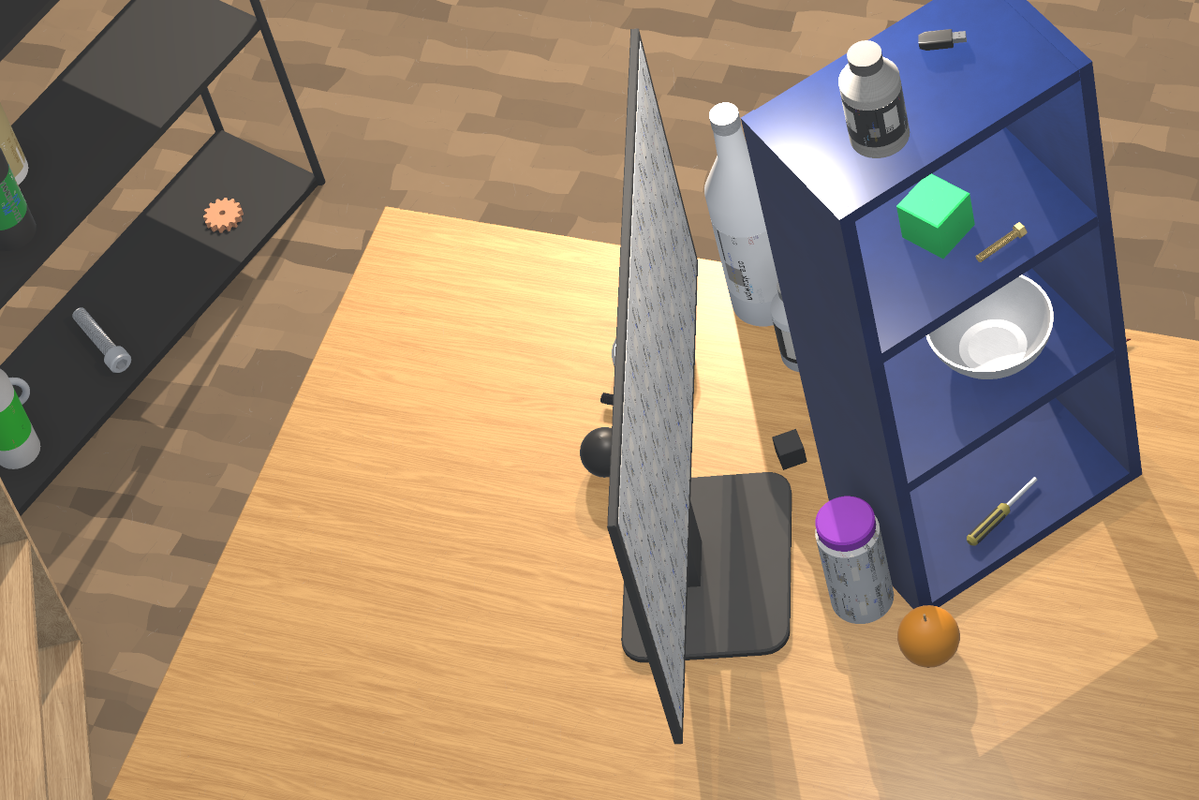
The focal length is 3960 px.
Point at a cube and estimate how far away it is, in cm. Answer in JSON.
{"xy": [936, 215], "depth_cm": 362.0}
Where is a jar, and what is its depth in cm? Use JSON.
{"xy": [853, 560], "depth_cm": 384.2}
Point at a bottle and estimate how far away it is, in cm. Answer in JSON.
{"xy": [739, 221], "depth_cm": 404.5}
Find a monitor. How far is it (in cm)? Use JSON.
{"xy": [660, 515], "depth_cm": 369.9}
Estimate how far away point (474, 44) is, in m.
5.383
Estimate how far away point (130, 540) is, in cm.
497.8
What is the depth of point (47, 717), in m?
4.825
